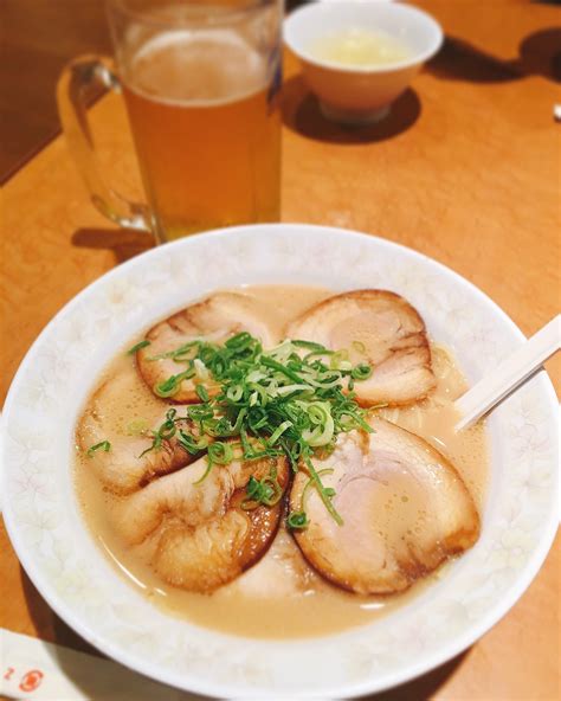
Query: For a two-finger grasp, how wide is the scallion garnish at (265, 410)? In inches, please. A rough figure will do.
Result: Roughly 3 inches
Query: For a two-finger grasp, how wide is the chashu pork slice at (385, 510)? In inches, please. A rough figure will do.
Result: Roughly 3 inches
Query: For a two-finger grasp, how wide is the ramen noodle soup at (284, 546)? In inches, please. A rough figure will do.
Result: Roughly 7 inches
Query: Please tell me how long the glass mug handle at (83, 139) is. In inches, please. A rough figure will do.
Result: Roughly 4 inches
